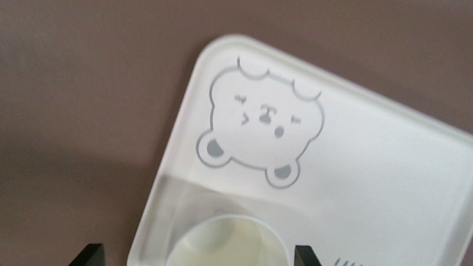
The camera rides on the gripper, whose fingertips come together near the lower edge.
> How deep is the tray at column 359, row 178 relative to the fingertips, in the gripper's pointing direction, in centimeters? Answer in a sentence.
Ignoring sideways offset, the tray at column 359, row 178 is ahead of the fingertips along the approach axis by 12.7 centimeters.
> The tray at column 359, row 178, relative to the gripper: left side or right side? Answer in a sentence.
To grasp the tray at column 359, row 178, the jaws have to slide right.
